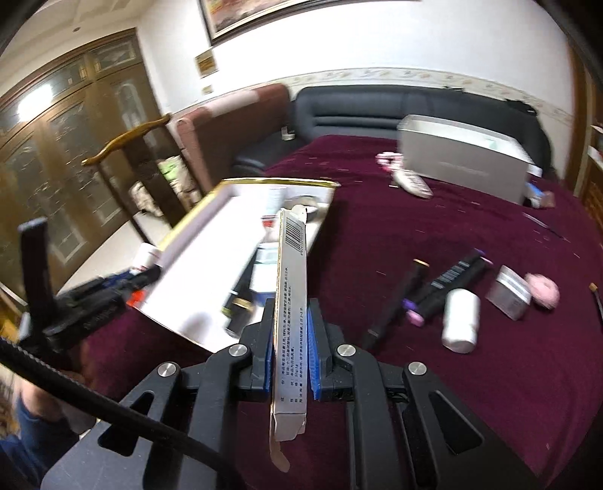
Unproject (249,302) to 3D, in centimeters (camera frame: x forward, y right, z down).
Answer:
(25.6, -4.5, 6.3)

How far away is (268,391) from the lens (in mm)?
66

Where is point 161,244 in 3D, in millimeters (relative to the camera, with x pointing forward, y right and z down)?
(335, -206, -4)

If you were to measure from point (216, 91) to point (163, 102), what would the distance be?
1.07m

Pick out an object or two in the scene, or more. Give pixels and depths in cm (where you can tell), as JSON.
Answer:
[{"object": "white bottle", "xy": [461, 320], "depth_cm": 16.8}, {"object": "pink fluffy ball", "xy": [543, 290]}, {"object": "long narrow carton", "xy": [291, 287], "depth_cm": 10.9}, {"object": "maroon tablecloth", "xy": [433, 226], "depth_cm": 30.0}, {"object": "large grey box", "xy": [464, 162], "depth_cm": 31.6}, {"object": "tray", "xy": [230, 184], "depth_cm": 44.8}]

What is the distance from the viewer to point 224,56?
1.56m

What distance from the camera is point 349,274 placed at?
0.28 metres

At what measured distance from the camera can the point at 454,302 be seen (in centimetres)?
18.6

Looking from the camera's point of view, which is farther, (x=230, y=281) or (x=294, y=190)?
(x=294, y=190)

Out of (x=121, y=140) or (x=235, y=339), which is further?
(x=121, y=140)

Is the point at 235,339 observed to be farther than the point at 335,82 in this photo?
No

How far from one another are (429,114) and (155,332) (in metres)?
1.49

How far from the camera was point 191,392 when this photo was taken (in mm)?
62

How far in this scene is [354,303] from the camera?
0.24 metres

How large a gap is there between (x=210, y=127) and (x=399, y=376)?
138.9cm

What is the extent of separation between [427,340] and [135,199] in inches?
114.02

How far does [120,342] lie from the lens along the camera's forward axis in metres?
0.25

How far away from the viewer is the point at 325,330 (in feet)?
0.30
